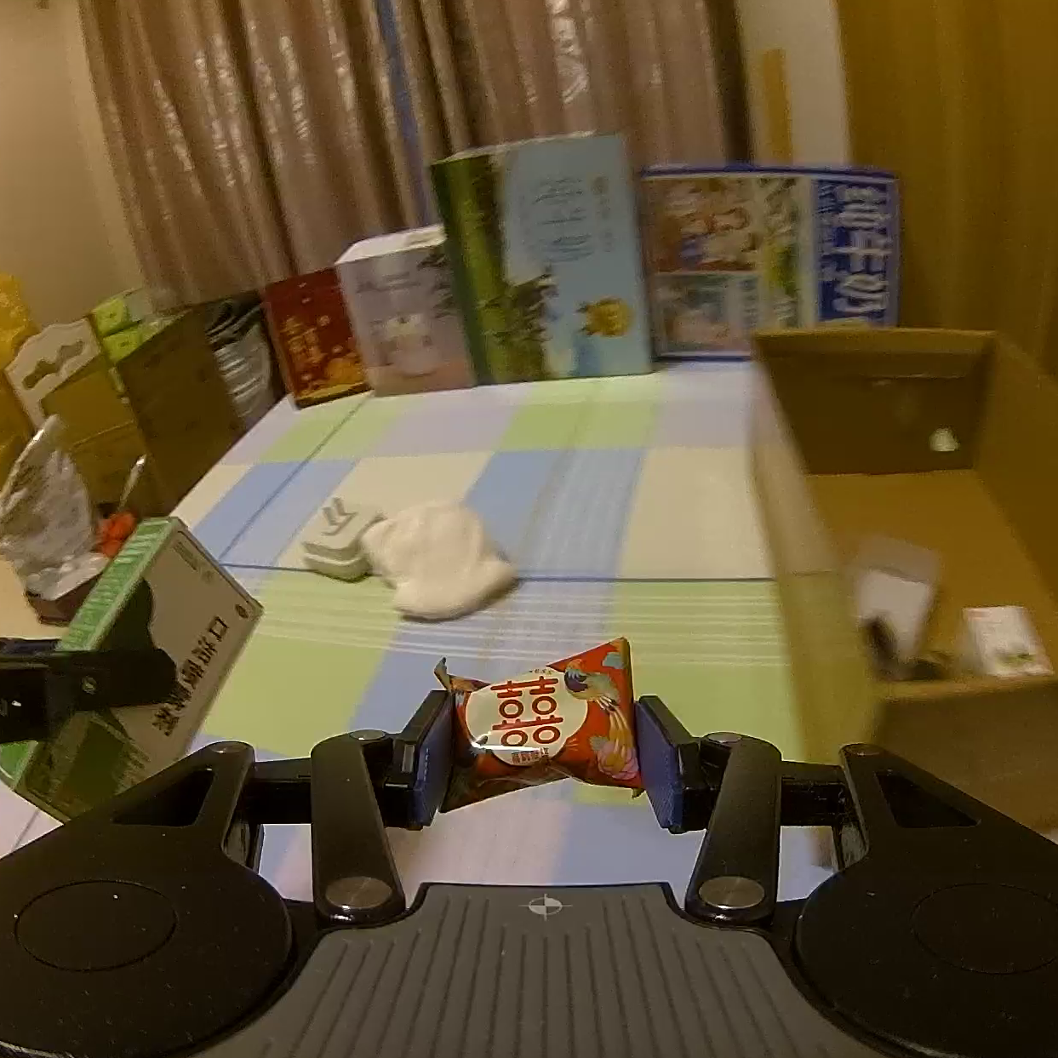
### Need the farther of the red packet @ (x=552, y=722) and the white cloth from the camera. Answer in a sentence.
The white cloth is the more distant one.

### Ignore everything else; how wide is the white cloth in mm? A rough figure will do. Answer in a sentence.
It measures about 77 millimeters.

